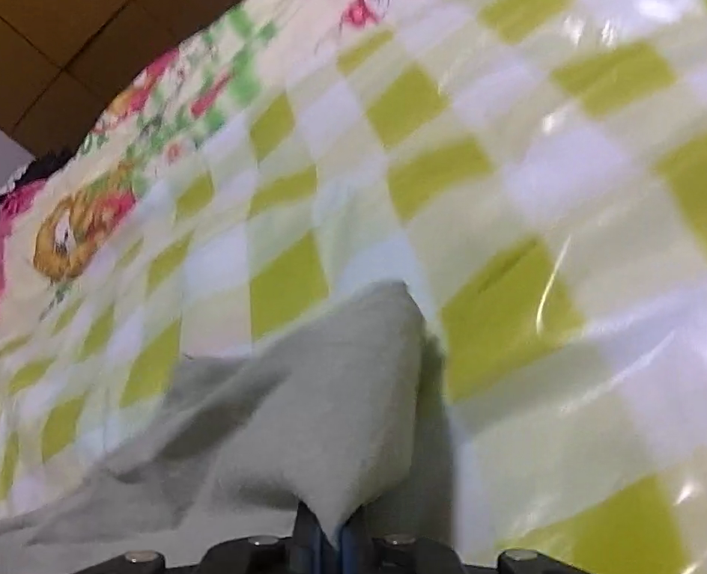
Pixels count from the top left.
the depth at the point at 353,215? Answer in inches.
I'd estimate 12.6 inches.
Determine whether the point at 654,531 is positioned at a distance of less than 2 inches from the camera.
No
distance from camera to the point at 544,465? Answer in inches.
Looks like 6.4 inches.
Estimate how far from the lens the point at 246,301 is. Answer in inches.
The point at 246,301 sits about 13.4 inches away.
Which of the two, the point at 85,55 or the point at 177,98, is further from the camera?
My answer is the point at 85,55.
